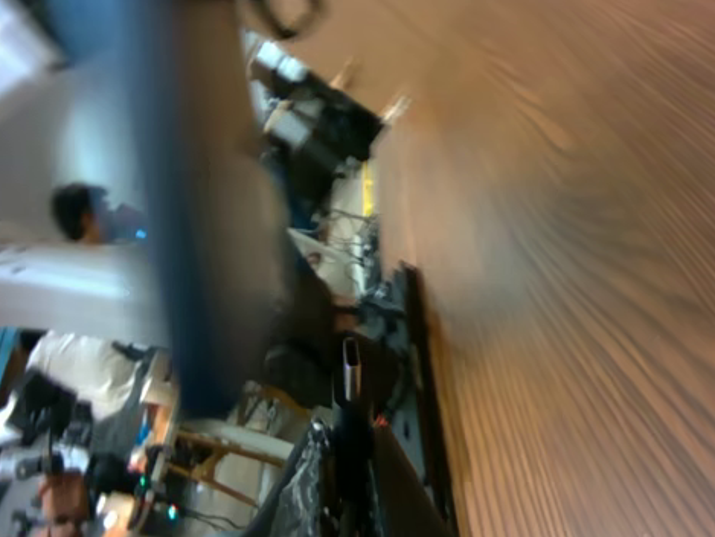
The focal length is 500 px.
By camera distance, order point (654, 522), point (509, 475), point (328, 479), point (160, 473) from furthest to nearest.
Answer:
point (160, 473), point (509, 475), point (654, 522), point (328, 479)

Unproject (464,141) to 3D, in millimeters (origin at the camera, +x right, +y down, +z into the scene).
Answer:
(124, -148, 572)

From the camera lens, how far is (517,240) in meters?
0.410

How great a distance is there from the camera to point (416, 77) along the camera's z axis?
812mm

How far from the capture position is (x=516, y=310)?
1.230ft

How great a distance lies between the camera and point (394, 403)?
399mm

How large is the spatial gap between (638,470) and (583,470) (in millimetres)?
31

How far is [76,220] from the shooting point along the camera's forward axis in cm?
186.0

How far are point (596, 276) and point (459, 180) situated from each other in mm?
243

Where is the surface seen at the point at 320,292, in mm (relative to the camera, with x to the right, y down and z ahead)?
(-29, 19, 393)

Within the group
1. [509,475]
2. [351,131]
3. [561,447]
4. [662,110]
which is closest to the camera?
[561,447]

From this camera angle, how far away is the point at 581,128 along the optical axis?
1.318 feet

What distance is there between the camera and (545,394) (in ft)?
1.043

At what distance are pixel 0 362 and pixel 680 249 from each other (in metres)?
4.334

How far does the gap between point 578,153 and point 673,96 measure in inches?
2.95

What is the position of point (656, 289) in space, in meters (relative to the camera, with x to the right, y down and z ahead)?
(0.174, 0.012, 0.283)

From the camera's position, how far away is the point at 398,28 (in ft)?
2.501

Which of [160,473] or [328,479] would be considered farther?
[160,473]

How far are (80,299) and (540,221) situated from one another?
1.124 feet

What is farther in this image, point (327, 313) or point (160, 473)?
point (160, 473)

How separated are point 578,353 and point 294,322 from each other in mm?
189

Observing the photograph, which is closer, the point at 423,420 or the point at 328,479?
the point at 328,479

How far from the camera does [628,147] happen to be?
1.145 ft
